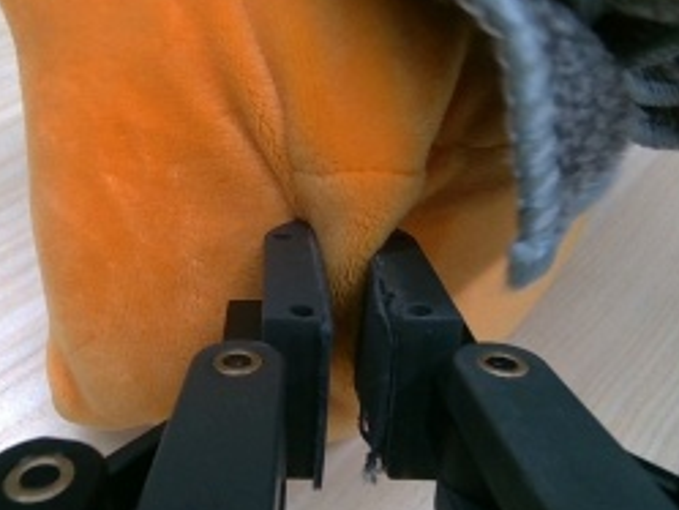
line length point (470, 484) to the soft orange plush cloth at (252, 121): 0.075 m
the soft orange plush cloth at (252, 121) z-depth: 0.114 m
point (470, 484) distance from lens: 0.073 m
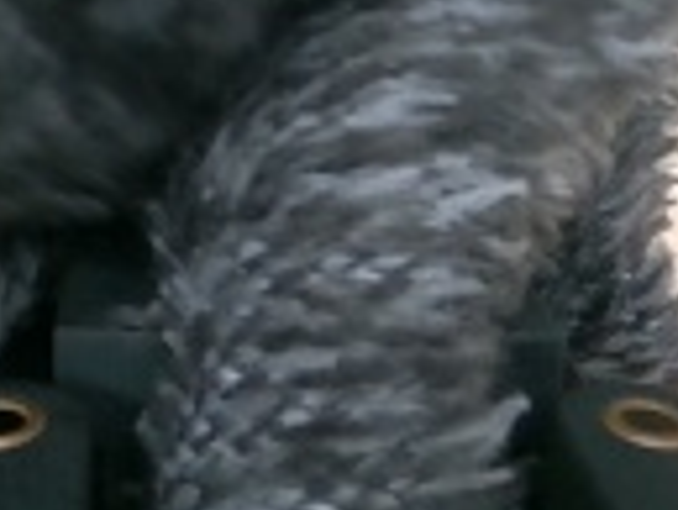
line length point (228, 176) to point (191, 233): 0.005 m
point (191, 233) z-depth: 0.077 m
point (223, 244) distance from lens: 0.075 m
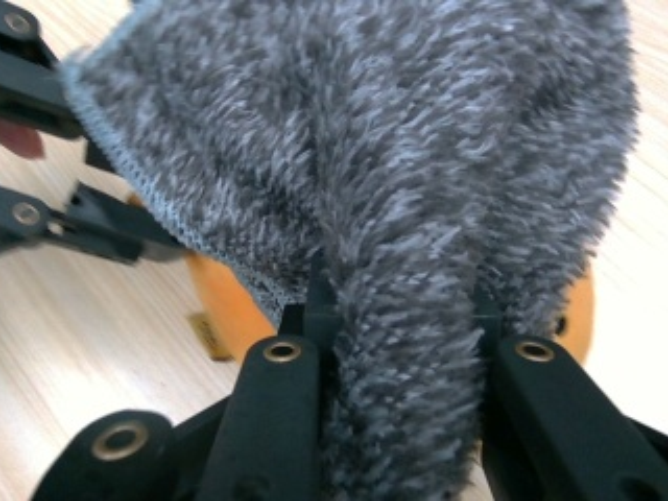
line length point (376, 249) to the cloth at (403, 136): 0.019 m
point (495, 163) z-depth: 0.075 m
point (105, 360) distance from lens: 0.200 m
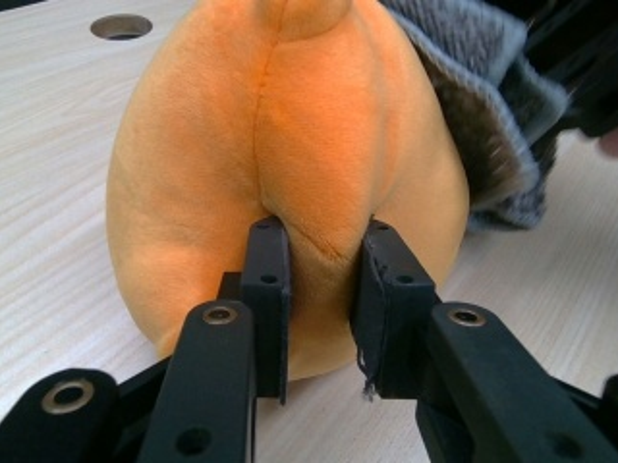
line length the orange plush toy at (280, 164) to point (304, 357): 0.051 m
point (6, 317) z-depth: 0.165 m
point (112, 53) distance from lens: 0.312 m
